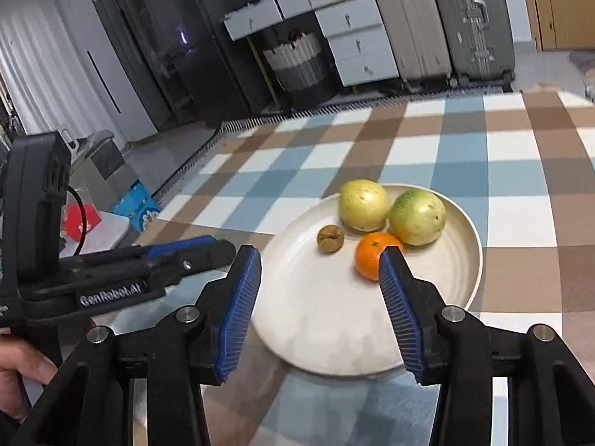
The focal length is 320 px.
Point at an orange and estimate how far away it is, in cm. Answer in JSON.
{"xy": [371, 244], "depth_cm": 24.9}
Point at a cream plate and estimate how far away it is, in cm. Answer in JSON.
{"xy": [317, 314], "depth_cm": 24.8}
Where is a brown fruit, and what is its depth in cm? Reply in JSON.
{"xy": [331, 235], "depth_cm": 29.4}
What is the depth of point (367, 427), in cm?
15.8
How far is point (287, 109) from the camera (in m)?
2.151
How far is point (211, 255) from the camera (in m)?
0.200
